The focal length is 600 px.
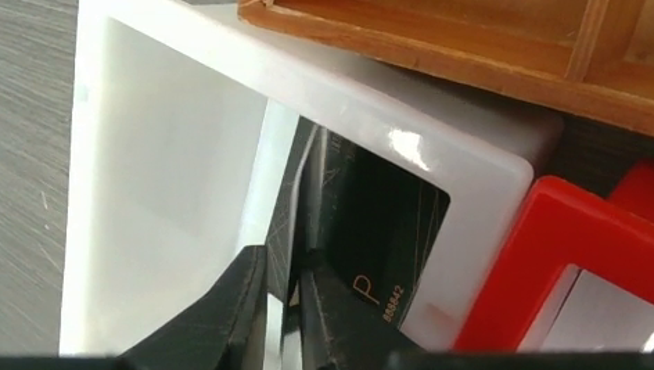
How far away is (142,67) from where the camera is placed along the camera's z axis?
0.533 feet

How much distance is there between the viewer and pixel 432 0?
0.176m

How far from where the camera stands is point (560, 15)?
15.8cm

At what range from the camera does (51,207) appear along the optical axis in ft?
1.112

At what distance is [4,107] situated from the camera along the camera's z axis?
0.341 meters

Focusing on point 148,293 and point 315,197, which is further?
point 148,293

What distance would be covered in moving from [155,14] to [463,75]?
7.1cm

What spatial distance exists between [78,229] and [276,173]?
0.073m

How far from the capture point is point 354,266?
0.149 m

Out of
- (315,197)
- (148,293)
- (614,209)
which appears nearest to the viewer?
(614,209)

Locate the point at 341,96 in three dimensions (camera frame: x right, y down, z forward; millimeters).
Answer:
(3, -17, 115)

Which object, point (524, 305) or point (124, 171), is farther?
point (124, 171)

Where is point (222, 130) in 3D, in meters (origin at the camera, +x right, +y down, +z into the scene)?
(-0.036, -0.018, 0.203)

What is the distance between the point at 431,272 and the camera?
112 millimetres

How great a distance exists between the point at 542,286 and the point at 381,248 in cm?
5.1

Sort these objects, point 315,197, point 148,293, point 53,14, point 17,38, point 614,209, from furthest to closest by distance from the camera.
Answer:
point 17,38, point 53,14, point 148,293, point 315,197, point 614,209

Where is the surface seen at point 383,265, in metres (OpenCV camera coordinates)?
(0.013, 0.020, 0.147)

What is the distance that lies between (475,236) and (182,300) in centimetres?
15.7

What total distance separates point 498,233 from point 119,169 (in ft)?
0.386

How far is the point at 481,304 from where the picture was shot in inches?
4.22

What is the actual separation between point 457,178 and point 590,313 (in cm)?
7.8

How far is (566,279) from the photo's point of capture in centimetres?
10.2
